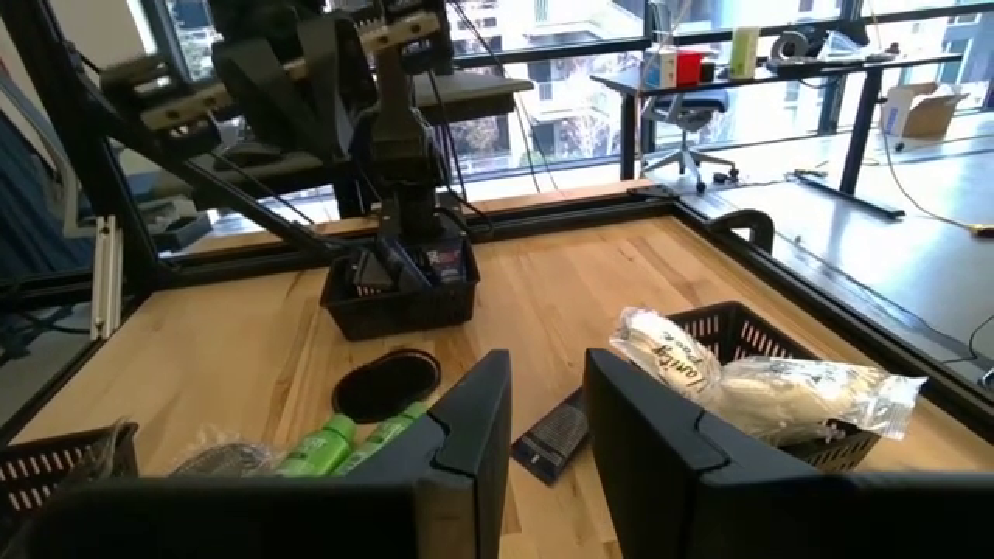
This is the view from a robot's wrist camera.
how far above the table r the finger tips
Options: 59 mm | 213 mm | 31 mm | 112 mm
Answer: 213 mm
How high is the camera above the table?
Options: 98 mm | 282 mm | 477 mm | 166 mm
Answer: 282 mm
